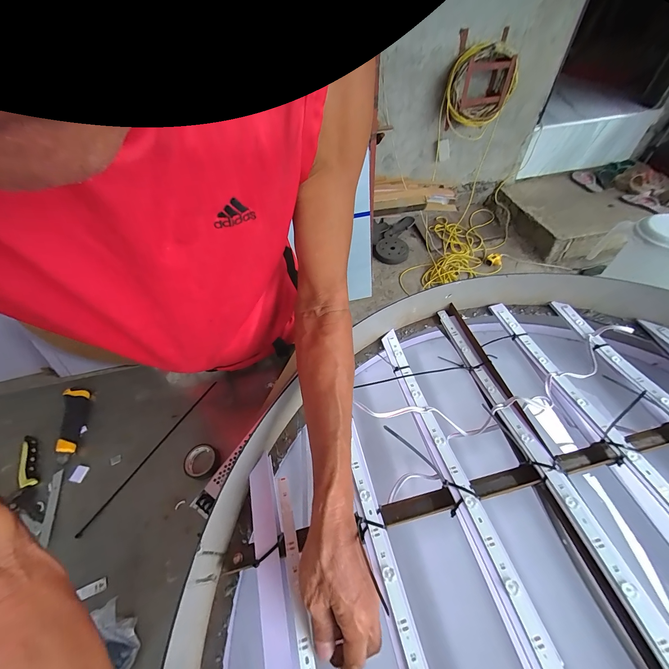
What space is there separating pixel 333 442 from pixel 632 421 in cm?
45.8

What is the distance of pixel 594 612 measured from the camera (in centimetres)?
34.7

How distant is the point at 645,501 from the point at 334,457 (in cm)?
37.6

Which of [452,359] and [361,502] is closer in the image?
[361,502]

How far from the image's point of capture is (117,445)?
534 millimetres

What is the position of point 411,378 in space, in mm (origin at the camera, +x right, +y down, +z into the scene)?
(122, 70, 469)

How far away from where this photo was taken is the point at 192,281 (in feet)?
0.898

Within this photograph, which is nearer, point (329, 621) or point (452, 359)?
point (329, 621)

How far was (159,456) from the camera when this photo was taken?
508 millimetres

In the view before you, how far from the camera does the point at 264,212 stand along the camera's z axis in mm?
250

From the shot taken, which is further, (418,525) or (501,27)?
(501,27)

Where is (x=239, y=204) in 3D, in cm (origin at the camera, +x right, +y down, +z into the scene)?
(-7.6, -10.4, 23.5)

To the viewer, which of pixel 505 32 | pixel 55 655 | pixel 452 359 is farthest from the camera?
pixel 505 32

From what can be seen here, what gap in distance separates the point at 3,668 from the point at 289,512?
0.233m

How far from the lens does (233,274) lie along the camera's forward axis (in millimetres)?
290

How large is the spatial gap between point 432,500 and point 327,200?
14.95 inches

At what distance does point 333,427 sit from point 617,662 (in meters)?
0.417

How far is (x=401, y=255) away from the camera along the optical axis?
6.007 feet

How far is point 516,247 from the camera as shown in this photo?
178.9 centimetres

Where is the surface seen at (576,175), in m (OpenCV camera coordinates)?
(1.489, -0.981, 1.818)

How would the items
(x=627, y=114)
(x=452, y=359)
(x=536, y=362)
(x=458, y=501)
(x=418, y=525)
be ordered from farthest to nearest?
(x=627, y=114) > (x=452, y=359) > (x=536, y=362) > (x=418, y=525) > (x=458, y=501)

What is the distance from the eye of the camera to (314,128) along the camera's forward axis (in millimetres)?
210

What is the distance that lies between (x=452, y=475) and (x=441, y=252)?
1657 millimetres
